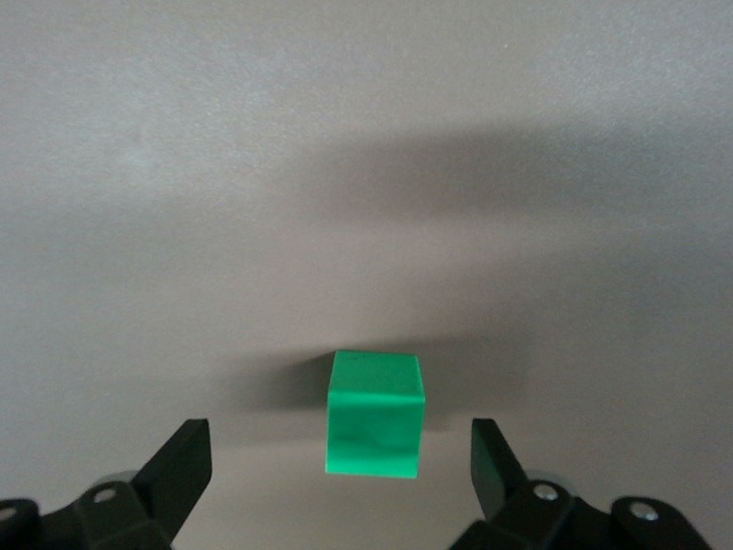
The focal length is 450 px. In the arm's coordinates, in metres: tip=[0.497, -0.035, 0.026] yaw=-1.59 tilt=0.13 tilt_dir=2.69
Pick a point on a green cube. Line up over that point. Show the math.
Green cube: at (375, 413)
Going straight down, the gripper lands at: (342, 447)
Gap right in the picture ~ 0.012 m
Gap up in the picture ~ 0.015 m
Picture right, in the arm's axes = (cos(yaw), sin(yaw)) = (cos(-1.59), sin(-1.59)) = (-0.019, -1.000)
Picture up, in the arm's axes = (-sin(yaw), cos(yaw)) = (1.000, -0.019)
Move = gap right * picture right + gap up * picture up = 0.012 * (-0.019, -1.000) + 0.015 * (1.000, -0.019) = (0.015, -0.012) m
New position = tip + move = (0.497, -0.035) + (0.015, -0.012) = (0.512, -0.047) m
Distance to move = sqrt(0.015**2 + (-0.012)**2) = 0.019 m
Lined up already (within 0.02 m)? 0.019 < 0.02, so yes
